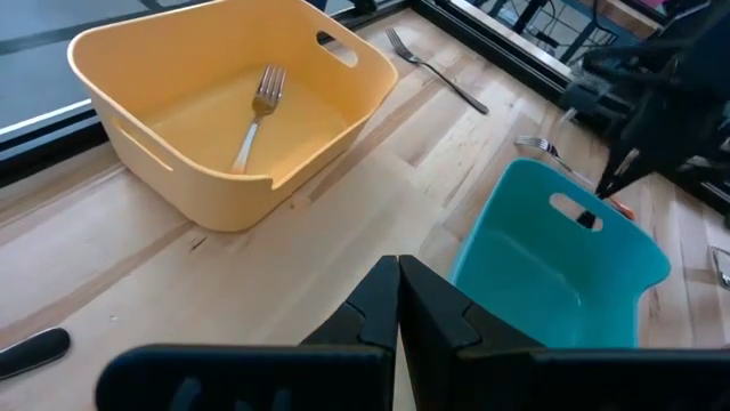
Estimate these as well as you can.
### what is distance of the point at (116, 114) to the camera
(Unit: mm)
approx. 195 millimeters

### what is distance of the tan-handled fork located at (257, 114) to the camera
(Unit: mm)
approx. 331 millimeters

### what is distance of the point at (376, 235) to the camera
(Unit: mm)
approx. 300 millimeters

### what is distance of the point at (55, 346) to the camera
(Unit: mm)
approx. 185 millimeters

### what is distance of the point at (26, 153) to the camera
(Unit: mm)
approx. 225 millimeters

